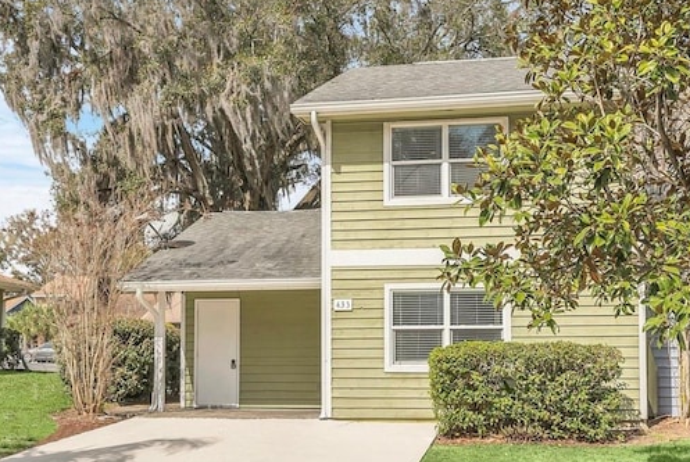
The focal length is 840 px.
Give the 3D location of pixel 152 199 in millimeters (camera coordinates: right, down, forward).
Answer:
(-4763, -789, 20864)

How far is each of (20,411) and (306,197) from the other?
1332 centimetres

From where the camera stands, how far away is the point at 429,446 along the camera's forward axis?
35.2 ft

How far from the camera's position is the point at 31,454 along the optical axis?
1067cm

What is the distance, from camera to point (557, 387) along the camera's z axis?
11.0 m

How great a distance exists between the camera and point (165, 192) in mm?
23440

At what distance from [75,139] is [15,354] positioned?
20.6 feet

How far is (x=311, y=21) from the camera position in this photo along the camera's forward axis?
23658mm

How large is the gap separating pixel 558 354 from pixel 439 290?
2425 mm

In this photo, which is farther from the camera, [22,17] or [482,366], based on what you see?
[22,17]

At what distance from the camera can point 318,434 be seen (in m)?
11.7

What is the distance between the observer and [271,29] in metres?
22.4

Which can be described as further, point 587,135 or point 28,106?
point 28,106

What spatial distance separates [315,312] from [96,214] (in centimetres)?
430

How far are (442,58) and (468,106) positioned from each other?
12.6 m

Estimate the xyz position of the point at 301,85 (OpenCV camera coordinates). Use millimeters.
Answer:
(-1170, -3963, 22916)

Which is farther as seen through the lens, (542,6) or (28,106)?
(28,106)

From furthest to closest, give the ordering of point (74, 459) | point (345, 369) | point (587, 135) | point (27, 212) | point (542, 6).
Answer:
point (27, 212) → point (345, 369) → point (74, 459) → point (542, 6) → point (587, 135)

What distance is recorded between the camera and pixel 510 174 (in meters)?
5.24

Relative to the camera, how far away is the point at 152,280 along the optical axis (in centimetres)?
1402

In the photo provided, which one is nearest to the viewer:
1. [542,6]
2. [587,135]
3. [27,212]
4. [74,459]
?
[587,135]

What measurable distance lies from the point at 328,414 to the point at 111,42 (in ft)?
43.6

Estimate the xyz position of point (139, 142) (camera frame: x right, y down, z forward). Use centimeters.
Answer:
(-537, -232, 2208)
